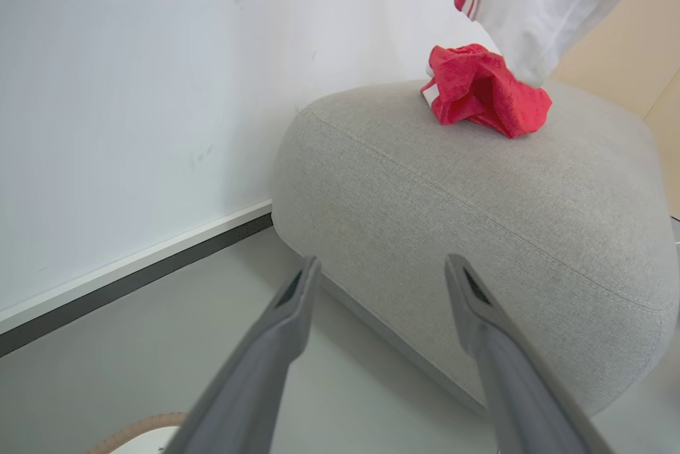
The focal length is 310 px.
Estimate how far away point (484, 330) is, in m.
0.079
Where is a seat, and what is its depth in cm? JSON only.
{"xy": [475, 190], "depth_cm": 34.3}
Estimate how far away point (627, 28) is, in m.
1.083
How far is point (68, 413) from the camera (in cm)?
36.0
